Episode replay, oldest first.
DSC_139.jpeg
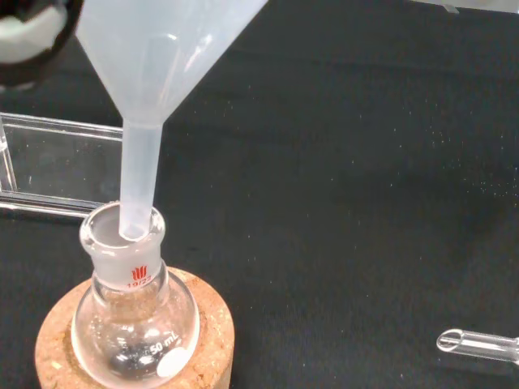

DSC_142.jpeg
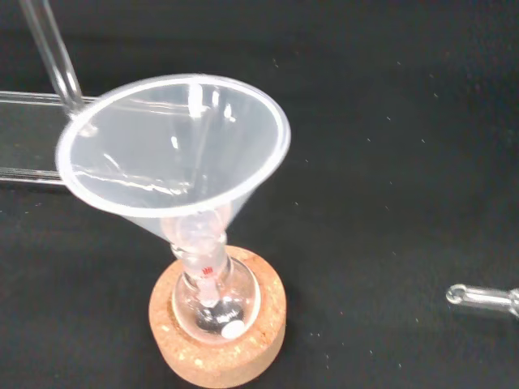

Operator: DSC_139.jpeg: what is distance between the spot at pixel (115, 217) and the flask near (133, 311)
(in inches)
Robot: 1.5 inches.
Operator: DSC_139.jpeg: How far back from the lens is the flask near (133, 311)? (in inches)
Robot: 7.1 inches.
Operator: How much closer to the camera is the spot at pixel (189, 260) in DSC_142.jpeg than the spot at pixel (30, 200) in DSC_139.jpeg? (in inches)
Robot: 2.7 inches.
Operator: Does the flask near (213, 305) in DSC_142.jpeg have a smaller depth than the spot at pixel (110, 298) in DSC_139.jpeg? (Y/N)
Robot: N.
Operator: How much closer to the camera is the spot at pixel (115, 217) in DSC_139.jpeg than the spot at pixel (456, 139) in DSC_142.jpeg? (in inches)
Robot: 9.6 inches.
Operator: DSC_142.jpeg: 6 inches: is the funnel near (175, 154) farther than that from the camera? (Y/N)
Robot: Y.
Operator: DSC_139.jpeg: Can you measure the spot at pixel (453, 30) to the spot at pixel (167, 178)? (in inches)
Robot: 21.3 inches.
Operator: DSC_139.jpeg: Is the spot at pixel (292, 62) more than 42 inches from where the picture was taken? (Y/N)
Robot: N.
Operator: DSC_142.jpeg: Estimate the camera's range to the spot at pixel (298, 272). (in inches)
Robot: 13.0 inches.
